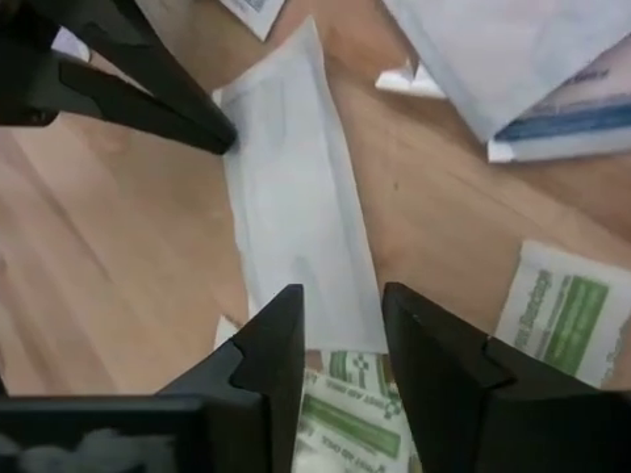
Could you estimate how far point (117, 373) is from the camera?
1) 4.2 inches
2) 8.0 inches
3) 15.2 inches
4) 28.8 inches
2) 8.0 inches
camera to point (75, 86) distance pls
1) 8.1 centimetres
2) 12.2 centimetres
2) 12.2 centimetres
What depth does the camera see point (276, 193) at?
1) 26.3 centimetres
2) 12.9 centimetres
2) 12.9 centimetres
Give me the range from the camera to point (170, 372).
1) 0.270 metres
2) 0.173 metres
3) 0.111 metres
2) 0.173 metres
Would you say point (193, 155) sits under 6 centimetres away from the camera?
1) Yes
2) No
2) No
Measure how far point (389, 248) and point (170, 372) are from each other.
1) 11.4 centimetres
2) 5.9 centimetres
1) 11.4 centimetres
